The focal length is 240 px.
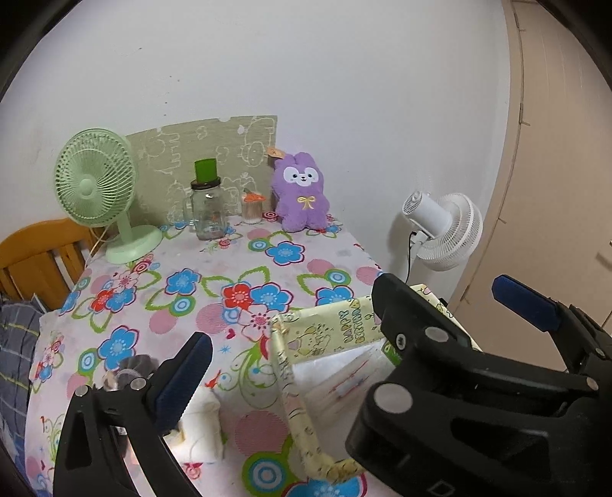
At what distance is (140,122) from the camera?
0.410 meters

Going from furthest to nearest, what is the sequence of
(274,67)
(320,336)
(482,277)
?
(482,277), (274,67), (320,336)

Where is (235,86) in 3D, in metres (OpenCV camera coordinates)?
(-0.187, -0.460, 0.448)

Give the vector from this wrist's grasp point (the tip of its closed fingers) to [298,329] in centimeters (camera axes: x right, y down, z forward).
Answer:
(-1.0, 2.9, 10.5)

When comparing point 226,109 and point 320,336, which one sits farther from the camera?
point 226,109

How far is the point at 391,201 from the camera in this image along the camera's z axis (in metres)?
0.793

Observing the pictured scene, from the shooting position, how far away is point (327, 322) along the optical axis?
9.48 inches

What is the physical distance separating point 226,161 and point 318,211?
287mm

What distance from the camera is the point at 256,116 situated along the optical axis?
1.696 feet

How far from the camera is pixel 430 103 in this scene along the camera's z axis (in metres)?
0.594

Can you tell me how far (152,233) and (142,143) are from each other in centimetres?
25.4

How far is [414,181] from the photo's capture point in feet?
2.523

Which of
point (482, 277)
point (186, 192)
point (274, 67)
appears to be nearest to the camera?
point (274, 67)

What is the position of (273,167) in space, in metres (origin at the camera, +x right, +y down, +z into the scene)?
(-0.099, -0.279, 0.615)

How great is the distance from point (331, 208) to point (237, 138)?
0.369 m

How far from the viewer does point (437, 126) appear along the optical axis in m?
0.653

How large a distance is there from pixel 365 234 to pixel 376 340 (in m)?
0.596

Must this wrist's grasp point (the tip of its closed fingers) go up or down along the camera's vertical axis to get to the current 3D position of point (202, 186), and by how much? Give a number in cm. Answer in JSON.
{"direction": "up", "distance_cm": 20.9}

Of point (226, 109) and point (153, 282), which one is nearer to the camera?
point (153, 282)

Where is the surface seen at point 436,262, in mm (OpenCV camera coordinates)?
(412, -15, 683)

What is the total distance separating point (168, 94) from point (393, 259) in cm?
100.4

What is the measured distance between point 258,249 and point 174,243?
22.0cm

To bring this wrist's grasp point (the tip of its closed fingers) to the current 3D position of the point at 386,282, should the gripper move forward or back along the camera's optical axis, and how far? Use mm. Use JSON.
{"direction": "back", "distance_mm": 36}

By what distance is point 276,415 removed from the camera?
0.226 metres

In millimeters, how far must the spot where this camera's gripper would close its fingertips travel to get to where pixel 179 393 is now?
78

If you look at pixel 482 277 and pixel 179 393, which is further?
pixel 482 277

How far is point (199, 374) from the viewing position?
0.092m
